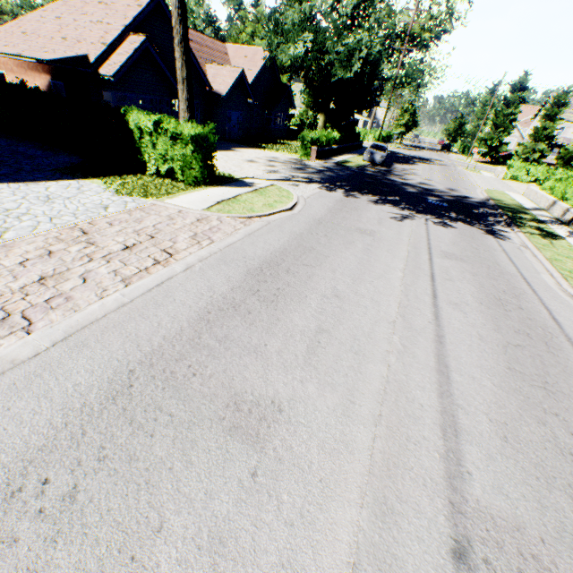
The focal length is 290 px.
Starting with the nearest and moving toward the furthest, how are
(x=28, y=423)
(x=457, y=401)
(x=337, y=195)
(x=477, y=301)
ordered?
(x=28, y=423), (x=457, y=401), (x=477, y=301), (x=337, y=195)

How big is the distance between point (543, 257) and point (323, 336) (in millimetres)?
10076

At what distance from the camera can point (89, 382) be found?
3.57 meters

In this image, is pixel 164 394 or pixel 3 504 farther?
pixel 164 394

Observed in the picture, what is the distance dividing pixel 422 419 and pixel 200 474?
2853mm

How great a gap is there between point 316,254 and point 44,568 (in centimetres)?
686

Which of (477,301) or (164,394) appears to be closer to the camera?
(164,394)

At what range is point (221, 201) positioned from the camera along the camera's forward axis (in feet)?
33.2

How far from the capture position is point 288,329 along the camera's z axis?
195 inches

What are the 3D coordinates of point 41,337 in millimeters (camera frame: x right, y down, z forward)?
(-3435, 722, 4020)

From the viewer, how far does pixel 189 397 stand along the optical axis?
11.8ft

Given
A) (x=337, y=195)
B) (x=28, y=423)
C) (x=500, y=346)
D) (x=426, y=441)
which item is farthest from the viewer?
(x=337, y=195)

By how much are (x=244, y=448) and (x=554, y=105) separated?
59904mm

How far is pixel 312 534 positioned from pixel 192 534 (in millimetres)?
1070

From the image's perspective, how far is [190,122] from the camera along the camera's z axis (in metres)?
10.5

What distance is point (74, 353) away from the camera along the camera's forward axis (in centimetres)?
390

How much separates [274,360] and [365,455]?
1.71m

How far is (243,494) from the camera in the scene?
9.21 feet

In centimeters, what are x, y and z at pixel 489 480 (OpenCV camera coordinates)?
(232, 222, 328)

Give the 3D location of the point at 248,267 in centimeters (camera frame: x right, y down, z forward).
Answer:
(-88, -44, 659)

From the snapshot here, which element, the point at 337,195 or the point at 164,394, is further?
the point at 337,195

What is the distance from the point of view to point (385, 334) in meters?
5.27

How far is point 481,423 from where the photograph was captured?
3.92 meters
